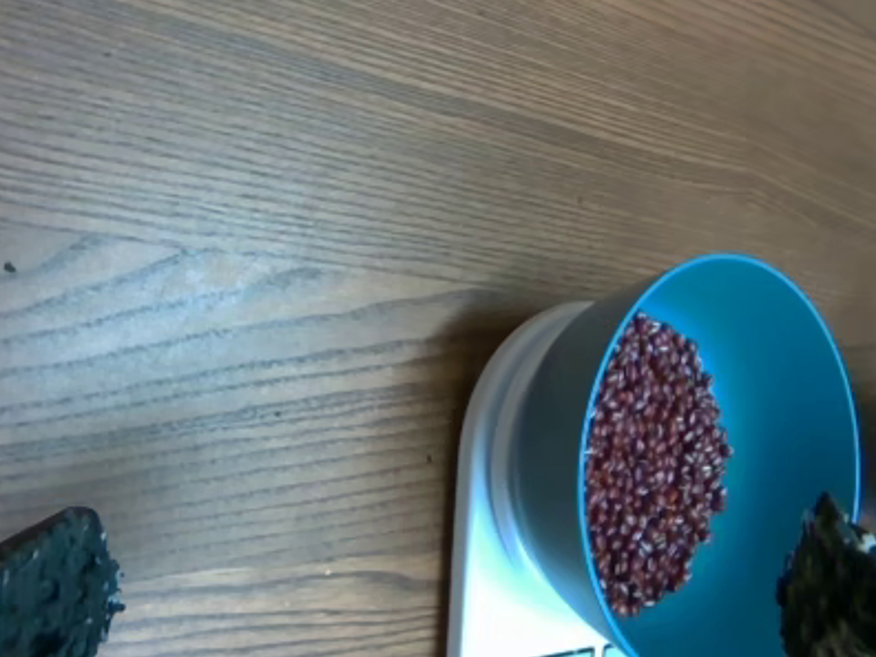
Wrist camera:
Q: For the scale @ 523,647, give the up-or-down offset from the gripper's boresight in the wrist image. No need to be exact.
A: down 8 in
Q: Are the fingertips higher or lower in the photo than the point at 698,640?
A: higher
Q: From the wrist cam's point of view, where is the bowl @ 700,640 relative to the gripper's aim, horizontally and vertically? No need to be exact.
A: right 4 in; down 7 in
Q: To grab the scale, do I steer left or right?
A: right
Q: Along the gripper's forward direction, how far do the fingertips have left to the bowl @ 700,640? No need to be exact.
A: 5 in
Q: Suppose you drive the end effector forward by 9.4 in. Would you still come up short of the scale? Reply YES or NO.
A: NO
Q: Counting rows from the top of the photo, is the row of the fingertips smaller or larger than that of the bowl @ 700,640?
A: smaller
